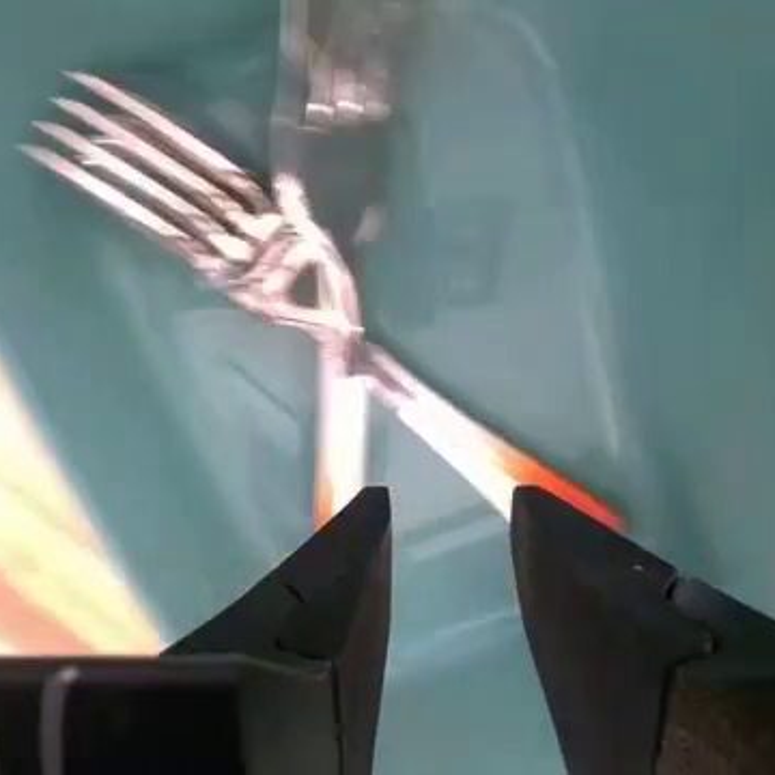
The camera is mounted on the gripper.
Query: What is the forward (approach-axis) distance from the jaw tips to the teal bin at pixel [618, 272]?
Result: About 3.2 inches
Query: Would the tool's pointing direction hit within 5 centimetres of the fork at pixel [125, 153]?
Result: No
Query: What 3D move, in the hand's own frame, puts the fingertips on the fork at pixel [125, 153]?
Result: Left by 2.9 inches; up by 2.0 inches; forward by 2.9 inches
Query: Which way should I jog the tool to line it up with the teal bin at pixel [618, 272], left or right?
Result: Right
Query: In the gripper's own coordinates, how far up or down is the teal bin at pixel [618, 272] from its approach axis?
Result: Up by 0.8 inches
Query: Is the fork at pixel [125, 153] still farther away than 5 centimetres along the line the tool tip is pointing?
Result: Yes
